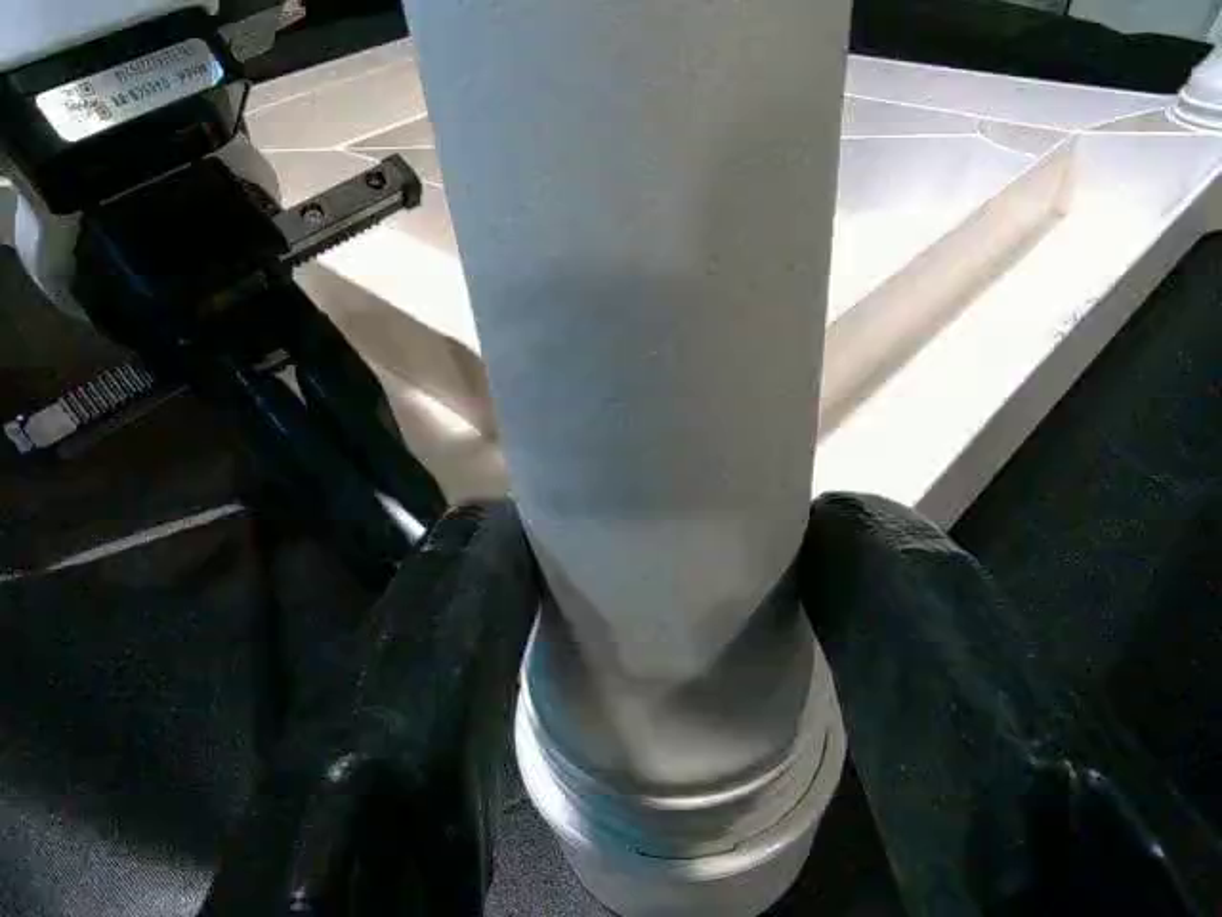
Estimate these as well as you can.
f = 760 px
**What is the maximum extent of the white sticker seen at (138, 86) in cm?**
Roughly 4.0 cm at its longest.

